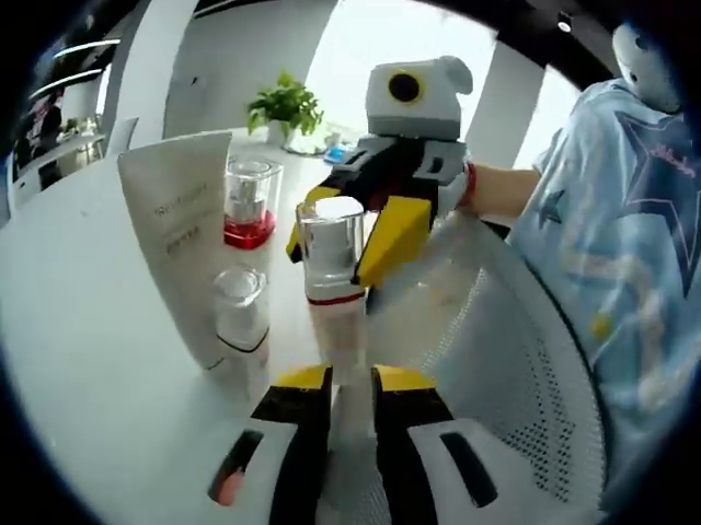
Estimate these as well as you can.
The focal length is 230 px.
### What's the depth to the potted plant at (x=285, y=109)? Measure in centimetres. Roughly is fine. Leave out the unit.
86

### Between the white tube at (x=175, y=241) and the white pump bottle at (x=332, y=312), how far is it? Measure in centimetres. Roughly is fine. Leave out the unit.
8

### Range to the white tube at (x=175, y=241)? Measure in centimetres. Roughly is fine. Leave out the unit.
8

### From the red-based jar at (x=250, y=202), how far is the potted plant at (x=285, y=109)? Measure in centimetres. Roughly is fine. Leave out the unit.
102

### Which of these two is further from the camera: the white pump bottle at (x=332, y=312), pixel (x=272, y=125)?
pixel (x=272, y=125)

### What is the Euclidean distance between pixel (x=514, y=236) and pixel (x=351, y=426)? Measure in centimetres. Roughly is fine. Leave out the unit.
23

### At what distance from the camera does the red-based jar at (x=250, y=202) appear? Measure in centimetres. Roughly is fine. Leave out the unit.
12

